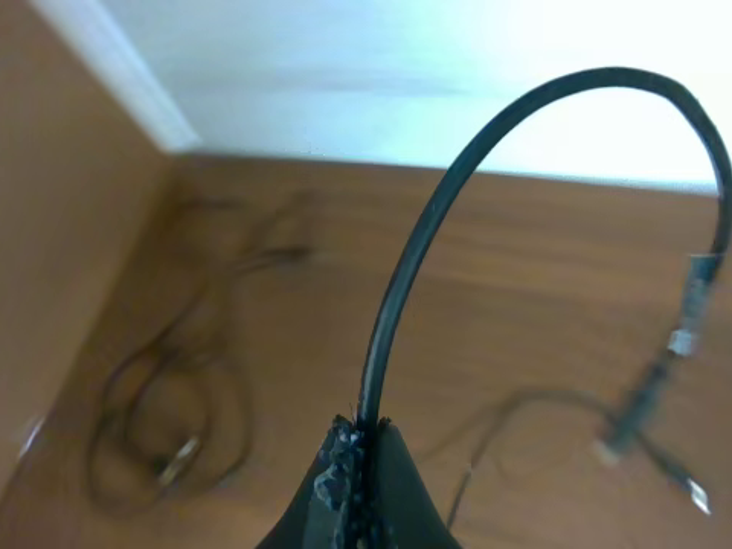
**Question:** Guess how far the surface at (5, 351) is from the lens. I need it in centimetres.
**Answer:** Roughly 52.6 cm.

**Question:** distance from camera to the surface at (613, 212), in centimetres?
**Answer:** I'd say 54.5 cm.

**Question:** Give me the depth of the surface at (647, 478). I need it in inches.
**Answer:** That's 16.6 in.

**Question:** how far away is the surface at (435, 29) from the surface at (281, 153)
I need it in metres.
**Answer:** Around 0.298 m.

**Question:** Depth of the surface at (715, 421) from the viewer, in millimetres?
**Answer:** Close to 430 mm.

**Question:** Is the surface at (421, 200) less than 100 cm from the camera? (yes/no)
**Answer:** Yes.

